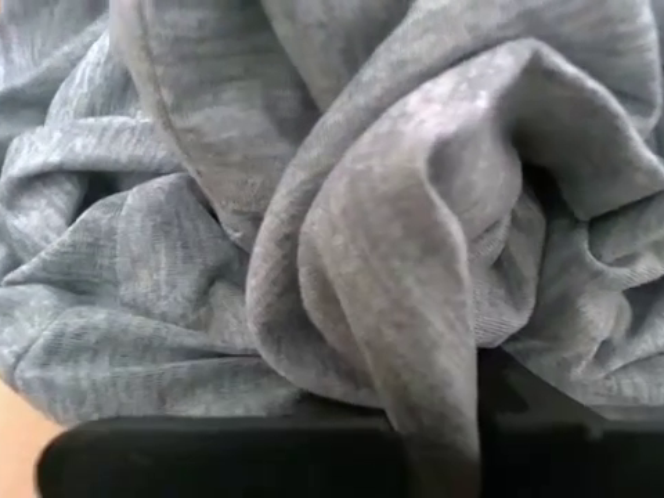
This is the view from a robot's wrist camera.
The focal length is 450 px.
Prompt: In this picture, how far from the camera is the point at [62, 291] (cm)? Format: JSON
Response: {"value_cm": 11.3}

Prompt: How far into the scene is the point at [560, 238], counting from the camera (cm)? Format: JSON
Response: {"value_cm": 8.3}

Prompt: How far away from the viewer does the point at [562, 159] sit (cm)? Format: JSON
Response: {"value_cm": 7.8}

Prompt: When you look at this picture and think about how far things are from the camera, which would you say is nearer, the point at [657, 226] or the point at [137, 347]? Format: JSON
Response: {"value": "point at [657, 226]"}

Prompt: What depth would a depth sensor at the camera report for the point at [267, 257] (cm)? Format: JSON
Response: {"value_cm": 7.8}

